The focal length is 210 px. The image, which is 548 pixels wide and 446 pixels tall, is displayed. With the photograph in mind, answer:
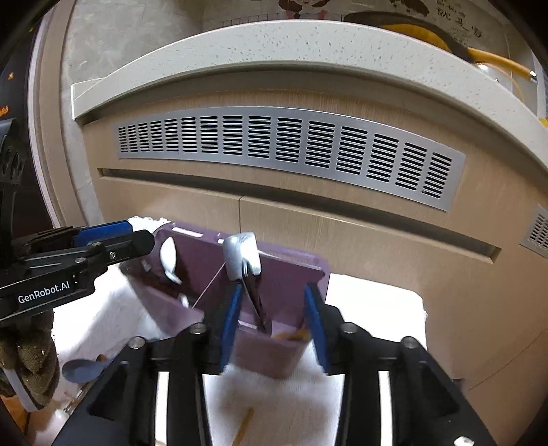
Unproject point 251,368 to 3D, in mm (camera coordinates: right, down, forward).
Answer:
(-21, 136, 182)

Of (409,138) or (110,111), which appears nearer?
(409,138)

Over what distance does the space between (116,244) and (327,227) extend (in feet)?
0.81

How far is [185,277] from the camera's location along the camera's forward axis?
0.24m

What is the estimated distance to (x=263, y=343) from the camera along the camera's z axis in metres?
0.13

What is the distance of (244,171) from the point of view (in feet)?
0.91

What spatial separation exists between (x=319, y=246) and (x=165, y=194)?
0.29 metres

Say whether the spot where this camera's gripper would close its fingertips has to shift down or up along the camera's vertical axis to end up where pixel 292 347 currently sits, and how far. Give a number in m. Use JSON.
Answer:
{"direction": "down", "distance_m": 0.038}

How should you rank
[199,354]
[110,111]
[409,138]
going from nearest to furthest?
[199,354] → [409,138] → [110,111]

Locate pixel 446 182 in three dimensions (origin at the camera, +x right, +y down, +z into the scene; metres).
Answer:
(0.211, -0.062, 0.186)

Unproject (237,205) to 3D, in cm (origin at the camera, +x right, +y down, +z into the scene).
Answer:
(-5.3, -4.2, 31.5)

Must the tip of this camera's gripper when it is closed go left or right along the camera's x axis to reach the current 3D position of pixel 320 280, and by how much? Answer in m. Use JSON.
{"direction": "right", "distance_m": 0.038}

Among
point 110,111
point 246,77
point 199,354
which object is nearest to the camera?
point 199,354

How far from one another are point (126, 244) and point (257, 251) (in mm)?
115

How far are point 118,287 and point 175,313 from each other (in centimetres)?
19.5

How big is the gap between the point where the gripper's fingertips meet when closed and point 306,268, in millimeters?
61

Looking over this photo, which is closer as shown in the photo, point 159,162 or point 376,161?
point 376,161

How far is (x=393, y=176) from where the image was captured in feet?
0.69

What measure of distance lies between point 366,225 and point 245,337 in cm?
21.0

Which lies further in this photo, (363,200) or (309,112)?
(363,200)

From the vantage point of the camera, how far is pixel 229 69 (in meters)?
0.19

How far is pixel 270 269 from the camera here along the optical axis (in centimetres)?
19.6

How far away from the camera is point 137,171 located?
0.36 m

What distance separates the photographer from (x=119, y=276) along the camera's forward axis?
27.6cm

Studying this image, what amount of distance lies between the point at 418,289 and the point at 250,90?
380mm

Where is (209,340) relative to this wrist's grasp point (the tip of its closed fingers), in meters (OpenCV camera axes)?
(-0.027, 0.007, -0.053)

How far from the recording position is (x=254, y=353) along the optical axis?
0.491 ft
